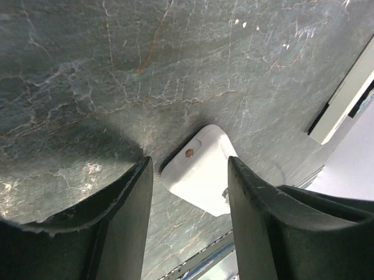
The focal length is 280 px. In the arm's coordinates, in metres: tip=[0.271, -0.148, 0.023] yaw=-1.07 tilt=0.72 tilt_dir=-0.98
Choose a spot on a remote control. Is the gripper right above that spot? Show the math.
Remote control: at (355, 88)
Going straight down, the gripper lands at: (169, 143)
Gap right in the picture ~ 0.266 m
Gap up in the picture ~ -0.092 m (as if seen from straight overhead; perspective puts the point's pixel above the landing spot)
Picture right, in the arm's axes = (cos(yaw), sin(yaw)) = (cos(-1.07), sin(-1.07)) = (0.480, -0.877)
Picture up, in the arm's axes = (-sin(yaw), cos(yaw)) = (0.877, 0.480)
Move = gap right * picture right + gap up * picture up = 0.266 * (0.480, -0.877) + (-0.092) * (0.877, 0.480) = (0.047, -0.277) m
Goal = tip + move = (0.271, -0.148) + (0.047, -0.277) = (0.318, -0.425) m
Distance to move = sqrt(0.047**2 + (-0.277)**2) = 0.281 m
Lined up (within 0.02 m)? 0.281 >= 0.02, so no
